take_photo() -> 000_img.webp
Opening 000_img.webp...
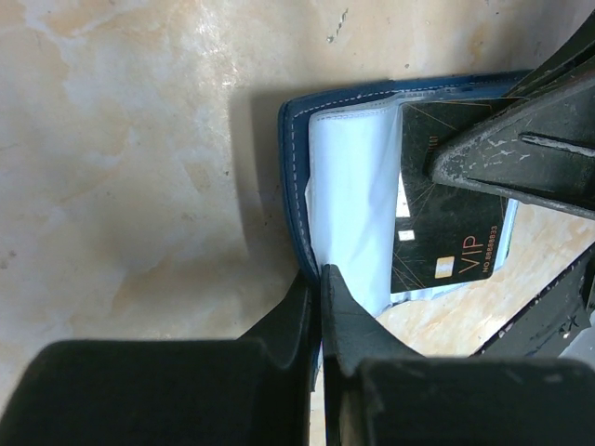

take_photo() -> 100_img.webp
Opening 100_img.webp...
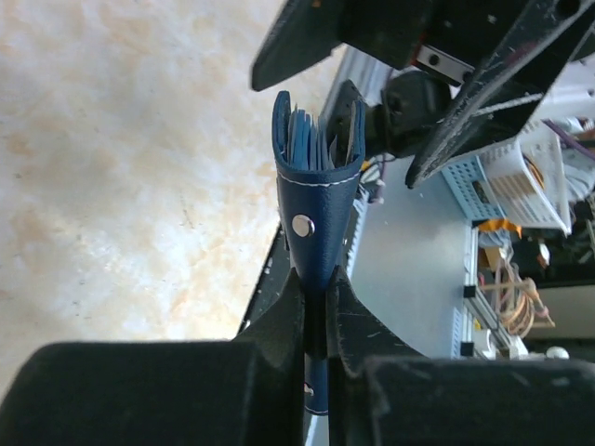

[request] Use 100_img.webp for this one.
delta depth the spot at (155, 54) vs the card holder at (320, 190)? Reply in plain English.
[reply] 22.3 cm farther.
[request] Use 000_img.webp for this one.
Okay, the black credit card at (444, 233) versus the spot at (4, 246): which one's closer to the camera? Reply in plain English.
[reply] The spot at (4, 246) sits closer.
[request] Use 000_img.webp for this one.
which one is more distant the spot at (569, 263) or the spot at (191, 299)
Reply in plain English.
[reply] That would be the spot at (569, 263).
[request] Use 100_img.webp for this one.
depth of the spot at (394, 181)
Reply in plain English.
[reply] 64.7 cm from the camera.
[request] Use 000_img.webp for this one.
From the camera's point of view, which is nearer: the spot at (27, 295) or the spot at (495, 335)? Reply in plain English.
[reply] The spot at (27, 295), by the look of it.
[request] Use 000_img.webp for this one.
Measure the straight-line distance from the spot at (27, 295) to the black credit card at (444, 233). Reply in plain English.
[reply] ~15.0 cm
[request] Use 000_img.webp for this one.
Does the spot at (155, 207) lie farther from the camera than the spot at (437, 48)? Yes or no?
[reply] No.
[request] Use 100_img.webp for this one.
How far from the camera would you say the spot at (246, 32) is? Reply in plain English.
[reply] I'd say 42.8 cm.
